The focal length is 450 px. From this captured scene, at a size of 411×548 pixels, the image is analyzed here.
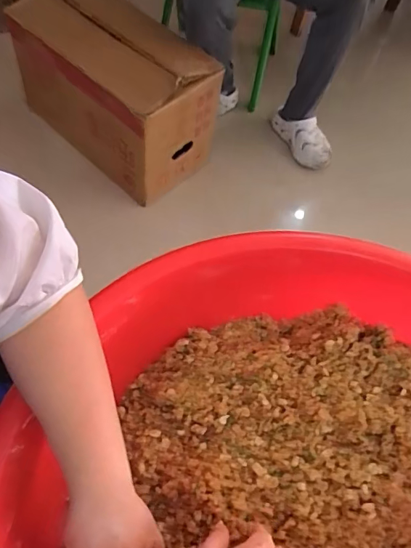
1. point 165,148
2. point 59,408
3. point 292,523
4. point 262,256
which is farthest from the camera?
point 165,148

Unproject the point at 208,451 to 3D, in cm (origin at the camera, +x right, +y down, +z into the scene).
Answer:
(0.3, 20.5, 50.6)

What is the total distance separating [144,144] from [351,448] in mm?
966

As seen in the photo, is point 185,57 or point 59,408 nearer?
point 59,408

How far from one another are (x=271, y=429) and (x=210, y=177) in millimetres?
1296

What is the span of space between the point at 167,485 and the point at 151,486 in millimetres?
19

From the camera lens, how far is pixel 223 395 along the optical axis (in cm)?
53.1

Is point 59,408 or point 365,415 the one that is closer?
point 59,408

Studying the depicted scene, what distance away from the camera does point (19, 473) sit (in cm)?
39.0

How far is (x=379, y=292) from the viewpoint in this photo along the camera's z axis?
56.9cm

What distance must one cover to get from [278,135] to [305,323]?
1.16 m

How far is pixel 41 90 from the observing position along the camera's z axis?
1441mm

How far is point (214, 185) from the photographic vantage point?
5.492 feet

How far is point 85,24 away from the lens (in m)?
1.39

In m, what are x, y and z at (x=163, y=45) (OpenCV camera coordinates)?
(-0.119, -0.634, 1.279)

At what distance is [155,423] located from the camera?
0.53 m

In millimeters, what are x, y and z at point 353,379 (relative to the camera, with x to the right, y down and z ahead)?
(175, 125, 538)

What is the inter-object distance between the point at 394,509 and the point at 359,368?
0.508ft

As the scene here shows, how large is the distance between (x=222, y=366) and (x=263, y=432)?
0.297 feet

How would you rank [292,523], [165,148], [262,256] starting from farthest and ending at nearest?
[165,148] → [262,256] → [292,523]

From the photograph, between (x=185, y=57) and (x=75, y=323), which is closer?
(x=75, y=323)

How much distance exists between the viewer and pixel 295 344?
1.903ft

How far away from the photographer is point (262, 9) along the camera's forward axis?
61.17 inches
